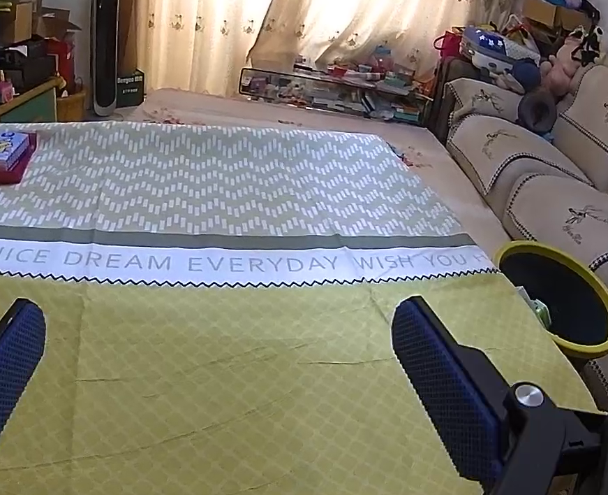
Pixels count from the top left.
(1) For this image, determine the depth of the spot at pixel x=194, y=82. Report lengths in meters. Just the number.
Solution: 2.77
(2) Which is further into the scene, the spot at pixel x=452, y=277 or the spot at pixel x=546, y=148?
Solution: spot at pixel x=546, y=148
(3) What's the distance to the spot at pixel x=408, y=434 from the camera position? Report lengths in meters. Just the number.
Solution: 0.27
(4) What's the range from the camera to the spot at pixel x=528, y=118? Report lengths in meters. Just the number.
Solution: 2.07
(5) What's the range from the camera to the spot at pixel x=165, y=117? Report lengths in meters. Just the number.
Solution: 2.12
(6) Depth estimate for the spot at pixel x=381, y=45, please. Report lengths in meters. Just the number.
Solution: 2.72
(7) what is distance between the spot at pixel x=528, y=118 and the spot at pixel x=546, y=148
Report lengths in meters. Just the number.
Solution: 0.37
